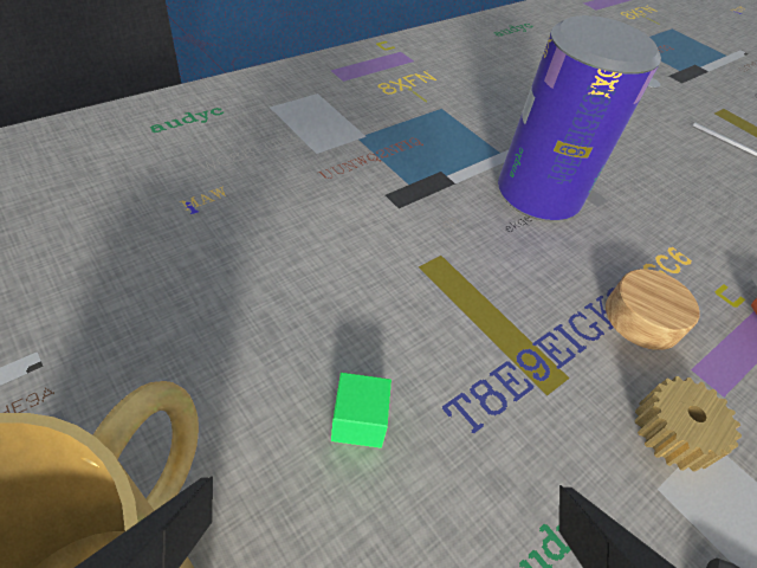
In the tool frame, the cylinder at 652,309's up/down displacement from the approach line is 4.3 centimeters up.
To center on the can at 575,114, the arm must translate right.
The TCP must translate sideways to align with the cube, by 1.2 centimeters to the left.
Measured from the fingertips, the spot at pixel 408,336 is 16.6 centimeters away.
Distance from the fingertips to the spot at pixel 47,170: 34.7 centimeters.
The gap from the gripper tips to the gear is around 19.6 centimeters.
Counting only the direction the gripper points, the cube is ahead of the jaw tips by 10.2 centimeters.
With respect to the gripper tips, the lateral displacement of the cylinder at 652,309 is 15.8 centimeters to the right.
